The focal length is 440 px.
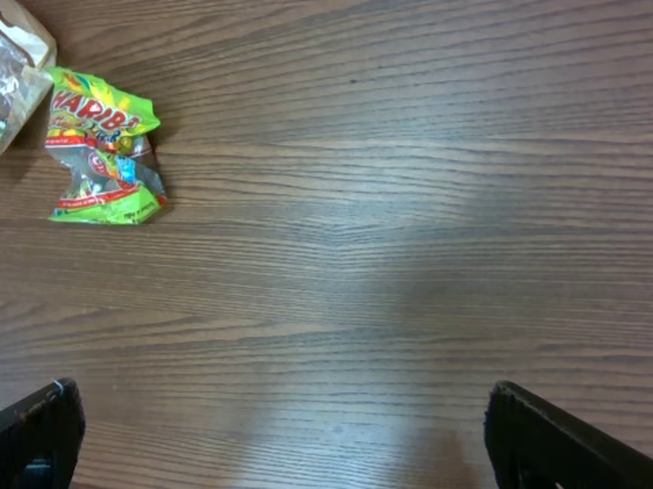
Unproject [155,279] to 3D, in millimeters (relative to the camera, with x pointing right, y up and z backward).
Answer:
(-170, -34, -423)

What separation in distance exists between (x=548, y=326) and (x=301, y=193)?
230 millimetres

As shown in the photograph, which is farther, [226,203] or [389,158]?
[226,203]

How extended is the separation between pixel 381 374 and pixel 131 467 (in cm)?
28.2

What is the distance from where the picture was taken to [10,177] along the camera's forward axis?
44.5 centimetres

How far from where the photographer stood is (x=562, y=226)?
36.5 centimetres

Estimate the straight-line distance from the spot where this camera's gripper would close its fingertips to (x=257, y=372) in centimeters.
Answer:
33.4

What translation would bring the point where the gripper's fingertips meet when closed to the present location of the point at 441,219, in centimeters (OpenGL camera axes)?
(10.4, 5.5, -28.4)

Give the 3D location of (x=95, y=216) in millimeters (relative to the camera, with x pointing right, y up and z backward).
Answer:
(-219, 27, -399)

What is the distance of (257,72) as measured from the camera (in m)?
0.396

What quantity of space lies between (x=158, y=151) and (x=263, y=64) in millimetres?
130

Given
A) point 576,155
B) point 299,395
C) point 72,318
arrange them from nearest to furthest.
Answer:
point 576,155, point 299,395, point 72,318

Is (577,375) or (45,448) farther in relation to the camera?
(577,375)

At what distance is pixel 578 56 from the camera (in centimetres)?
35.6

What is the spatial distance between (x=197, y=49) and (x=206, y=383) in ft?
1.052

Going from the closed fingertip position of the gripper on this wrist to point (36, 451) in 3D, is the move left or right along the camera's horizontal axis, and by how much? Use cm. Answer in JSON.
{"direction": "left", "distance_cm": 4.2}

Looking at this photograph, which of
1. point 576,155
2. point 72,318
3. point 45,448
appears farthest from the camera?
point 72,318

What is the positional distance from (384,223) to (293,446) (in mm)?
223

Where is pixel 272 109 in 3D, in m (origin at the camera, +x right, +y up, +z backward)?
(-0.049, 0.122, -0.395)

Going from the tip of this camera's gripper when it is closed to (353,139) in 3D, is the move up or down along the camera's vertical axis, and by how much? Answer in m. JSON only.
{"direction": "up", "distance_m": 0.126}

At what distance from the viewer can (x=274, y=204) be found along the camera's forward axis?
40.0cm

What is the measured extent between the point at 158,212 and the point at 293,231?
0.450 ft

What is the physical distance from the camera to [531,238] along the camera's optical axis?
14.51 inches

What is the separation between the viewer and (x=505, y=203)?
0.370m

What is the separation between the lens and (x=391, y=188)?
383 millimetres

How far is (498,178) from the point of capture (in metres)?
0.370

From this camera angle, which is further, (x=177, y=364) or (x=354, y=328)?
(x=177, y=364)
